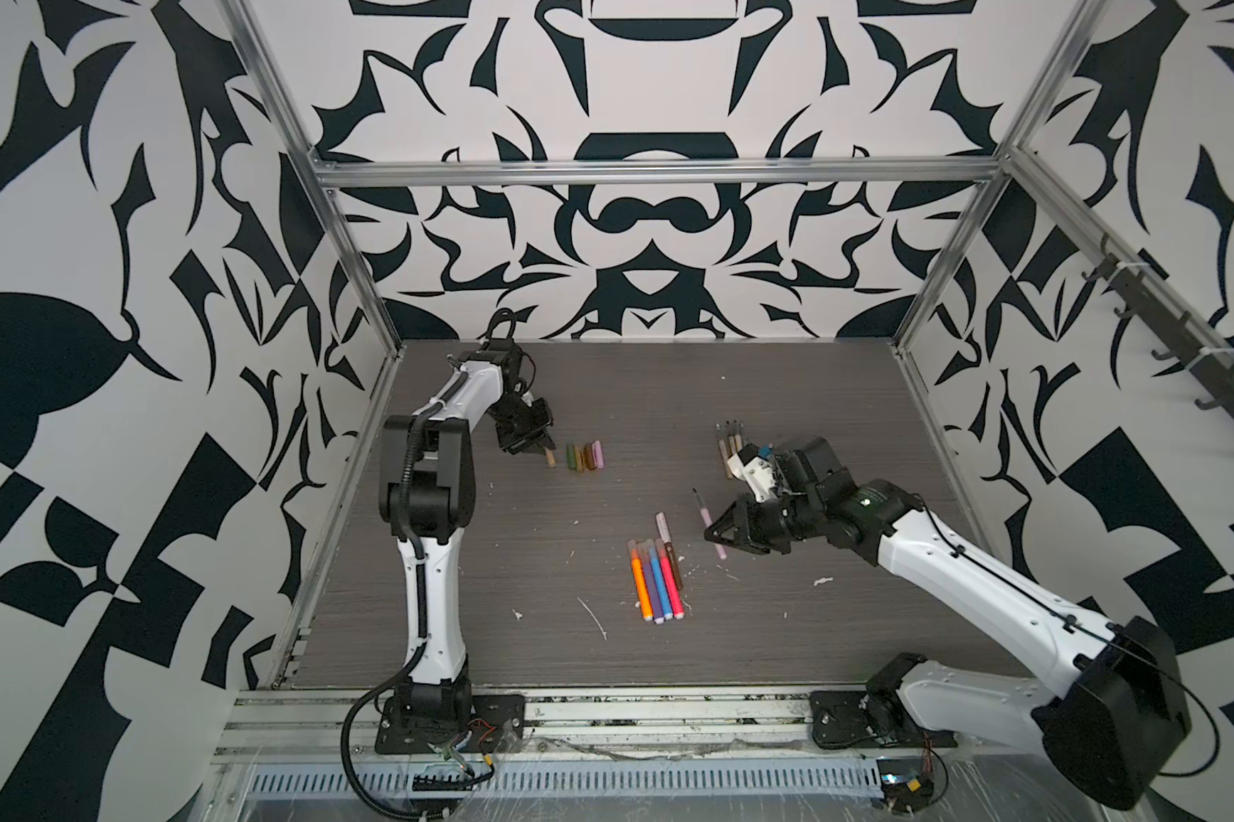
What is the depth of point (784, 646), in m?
0.82
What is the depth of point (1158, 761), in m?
0.42
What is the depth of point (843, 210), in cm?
103.6
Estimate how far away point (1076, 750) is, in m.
0.43
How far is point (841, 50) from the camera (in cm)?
82.3
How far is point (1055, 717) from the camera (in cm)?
45.9
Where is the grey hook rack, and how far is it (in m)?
(1213, 368), 0.596 m
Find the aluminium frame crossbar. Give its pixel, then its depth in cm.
(557, 171), 97.2 cm
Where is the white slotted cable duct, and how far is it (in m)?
(790, 778), 0.713 m
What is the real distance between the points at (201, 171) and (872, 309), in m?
1.23
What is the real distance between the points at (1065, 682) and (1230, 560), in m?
0.37
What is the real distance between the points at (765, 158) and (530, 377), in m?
0.57
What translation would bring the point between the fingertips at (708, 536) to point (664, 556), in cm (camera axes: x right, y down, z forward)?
-5.5, 6.6, 12.6
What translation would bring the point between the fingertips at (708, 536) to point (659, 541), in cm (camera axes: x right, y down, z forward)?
-6.2, 4.6, 14.5
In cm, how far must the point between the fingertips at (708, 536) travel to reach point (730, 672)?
21.0
